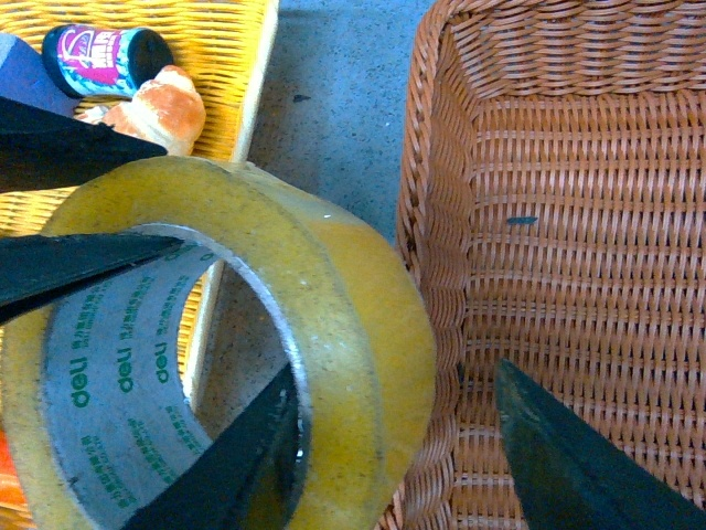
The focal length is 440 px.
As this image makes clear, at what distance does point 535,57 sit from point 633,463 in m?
0.251

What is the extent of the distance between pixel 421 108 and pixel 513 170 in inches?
2.94

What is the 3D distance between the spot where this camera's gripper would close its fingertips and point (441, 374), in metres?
0.137

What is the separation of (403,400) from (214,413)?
0.221 metres

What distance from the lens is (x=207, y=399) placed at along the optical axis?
0.283 metres

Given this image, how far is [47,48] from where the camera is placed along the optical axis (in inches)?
12.28

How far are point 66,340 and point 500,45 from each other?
25.8 centimetres

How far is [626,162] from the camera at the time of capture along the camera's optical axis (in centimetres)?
25.2

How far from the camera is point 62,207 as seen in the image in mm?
114

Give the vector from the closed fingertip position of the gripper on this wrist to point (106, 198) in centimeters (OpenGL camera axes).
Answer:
(-6.9, 4.0, -0.8)

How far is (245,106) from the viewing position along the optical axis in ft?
0.832

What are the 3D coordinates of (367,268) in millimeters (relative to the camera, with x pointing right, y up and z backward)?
(3, 0, -95)

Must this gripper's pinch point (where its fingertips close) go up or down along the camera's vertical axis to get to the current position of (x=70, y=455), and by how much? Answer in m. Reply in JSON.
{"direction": "down", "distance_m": 0.027}

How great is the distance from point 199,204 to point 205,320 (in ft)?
0.493

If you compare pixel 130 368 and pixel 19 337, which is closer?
pixel 19 337

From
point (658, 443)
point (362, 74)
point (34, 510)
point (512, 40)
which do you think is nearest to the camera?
point (34, 510)

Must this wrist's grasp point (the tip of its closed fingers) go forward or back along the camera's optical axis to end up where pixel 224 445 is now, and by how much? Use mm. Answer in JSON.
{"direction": "back", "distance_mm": 26}

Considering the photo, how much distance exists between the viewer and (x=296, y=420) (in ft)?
0.280

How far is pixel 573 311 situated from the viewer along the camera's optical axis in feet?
0.792

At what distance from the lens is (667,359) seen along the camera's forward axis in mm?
227

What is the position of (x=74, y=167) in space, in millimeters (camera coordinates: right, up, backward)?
(-71, 26, -111)

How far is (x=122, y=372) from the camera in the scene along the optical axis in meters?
0.138

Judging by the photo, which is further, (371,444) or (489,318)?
(489,318)

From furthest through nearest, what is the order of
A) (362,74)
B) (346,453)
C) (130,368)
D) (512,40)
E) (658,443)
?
(362,74) > (512,40) > (658,443) > (130,368) > (346,453)

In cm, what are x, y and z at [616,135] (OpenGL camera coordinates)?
(15.5, 8.0, -25.7)

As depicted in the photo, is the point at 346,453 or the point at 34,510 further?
the point at 34,510

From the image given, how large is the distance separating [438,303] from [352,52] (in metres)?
0.207
